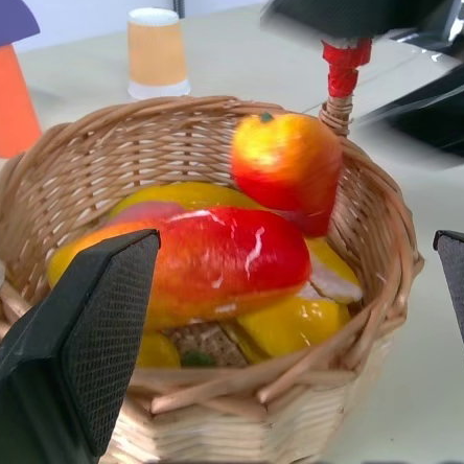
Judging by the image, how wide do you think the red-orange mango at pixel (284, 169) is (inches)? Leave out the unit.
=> 2
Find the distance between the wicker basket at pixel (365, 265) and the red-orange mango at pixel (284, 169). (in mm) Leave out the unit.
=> 76
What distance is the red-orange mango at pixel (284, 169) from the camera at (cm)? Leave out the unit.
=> 18
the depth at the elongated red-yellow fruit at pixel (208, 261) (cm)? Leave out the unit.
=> 17
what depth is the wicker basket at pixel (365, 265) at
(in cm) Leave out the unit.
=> 22
